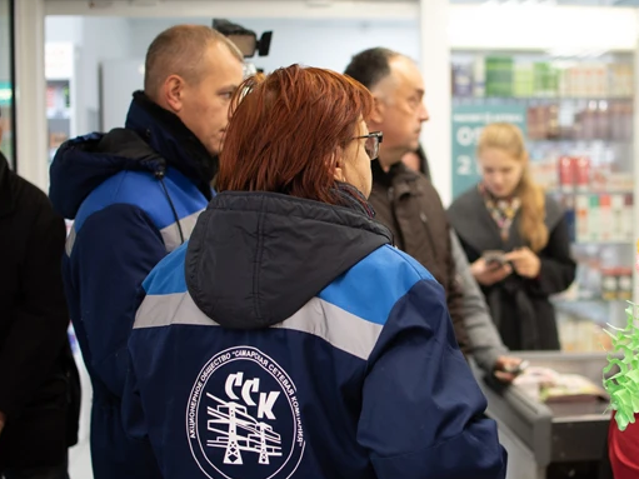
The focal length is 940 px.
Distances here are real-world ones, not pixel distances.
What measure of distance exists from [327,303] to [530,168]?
406 centimetres

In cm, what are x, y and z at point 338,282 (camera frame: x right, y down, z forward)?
(3, 7, 146)

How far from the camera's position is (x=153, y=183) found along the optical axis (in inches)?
92.9

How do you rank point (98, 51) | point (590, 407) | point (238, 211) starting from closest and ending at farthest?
point (238, 211) → point (590, 407) → point (98, 51)

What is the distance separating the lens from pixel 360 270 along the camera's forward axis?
1453 millimetres

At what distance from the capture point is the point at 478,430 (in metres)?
1.43

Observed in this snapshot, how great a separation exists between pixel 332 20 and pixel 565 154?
60.8 inches

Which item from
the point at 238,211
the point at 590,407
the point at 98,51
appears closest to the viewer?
the point at 238,211

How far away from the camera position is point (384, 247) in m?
1.50

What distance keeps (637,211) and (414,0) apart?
1770 mm

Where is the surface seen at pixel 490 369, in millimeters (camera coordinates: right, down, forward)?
(588, 447, 3182)

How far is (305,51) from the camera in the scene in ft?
17.0

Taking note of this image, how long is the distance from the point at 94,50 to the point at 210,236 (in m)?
3.98

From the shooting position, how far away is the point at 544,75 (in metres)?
5.40

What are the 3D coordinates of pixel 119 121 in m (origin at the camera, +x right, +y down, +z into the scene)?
(-1.09, -0.64, 5.31)

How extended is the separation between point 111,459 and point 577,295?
3791 millimetres

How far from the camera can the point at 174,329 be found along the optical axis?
5.06 feet

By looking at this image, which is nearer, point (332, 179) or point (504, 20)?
point (332, 179)

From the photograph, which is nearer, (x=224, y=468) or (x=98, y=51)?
(x=224, y=468)

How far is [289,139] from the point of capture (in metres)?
1.54

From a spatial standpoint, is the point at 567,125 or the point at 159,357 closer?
the point at 159,357

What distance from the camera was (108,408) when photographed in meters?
2.31

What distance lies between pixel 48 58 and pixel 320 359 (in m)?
4.02
